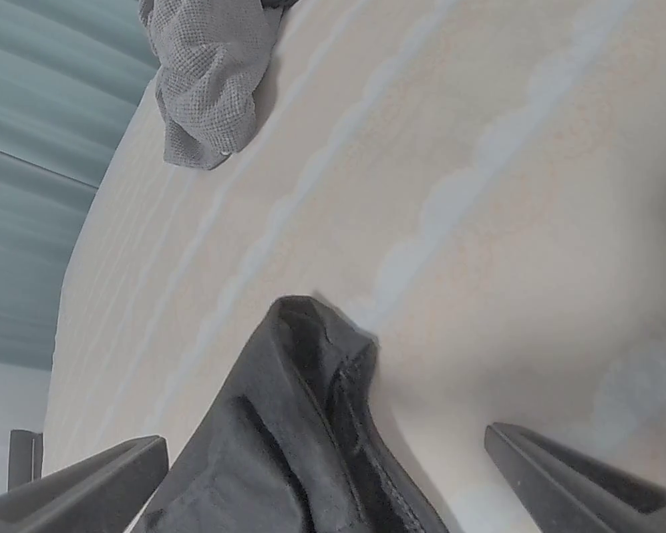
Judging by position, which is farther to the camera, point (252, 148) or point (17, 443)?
point (17, 443)

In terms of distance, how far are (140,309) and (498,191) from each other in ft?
1.063

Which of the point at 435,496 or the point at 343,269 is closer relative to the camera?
the point at 435,496

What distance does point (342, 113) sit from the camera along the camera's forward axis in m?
0.167

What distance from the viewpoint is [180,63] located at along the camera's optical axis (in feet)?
0.673

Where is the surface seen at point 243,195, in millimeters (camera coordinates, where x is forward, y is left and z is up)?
(215, 57, 45)

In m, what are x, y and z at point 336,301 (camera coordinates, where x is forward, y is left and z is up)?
(0.136, -0.001, -0.014)

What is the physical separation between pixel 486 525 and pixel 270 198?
0.176 meters

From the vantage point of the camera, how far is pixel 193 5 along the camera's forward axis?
202 mm

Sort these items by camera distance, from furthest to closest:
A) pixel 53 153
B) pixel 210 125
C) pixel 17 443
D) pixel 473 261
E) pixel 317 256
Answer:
1. pixel 17 443
2. pixel 53 153
3. pixel 210 125
4. pixel 317 256
5. pixel 473 261

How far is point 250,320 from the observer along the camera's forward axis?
0.172 meters

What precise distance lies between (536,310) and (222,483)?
14.2 centimetres

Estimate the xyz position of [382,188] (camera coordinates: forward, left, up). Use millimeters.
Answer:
(135, -20, 31)

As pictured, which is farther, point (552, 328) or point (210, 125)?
point (210, 125)

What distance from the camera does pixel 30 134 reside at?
1052 mm

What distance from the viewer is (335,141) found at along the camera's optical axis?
0.541 ft

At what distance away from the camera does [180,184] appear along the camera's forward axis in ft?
1.047

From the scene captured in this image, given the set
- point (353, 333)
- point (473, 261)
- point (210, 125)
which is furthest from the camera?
point (210, 125)

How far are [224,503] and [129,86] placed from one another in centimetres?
147.0

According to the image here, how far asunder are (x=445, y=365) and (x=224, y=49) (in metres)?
0.232

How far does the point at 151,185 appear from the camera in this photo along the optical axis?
0.418 m

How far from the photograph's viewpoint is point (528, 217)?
0.093 m

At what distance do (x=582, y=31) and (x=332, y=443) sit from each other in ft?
0.532
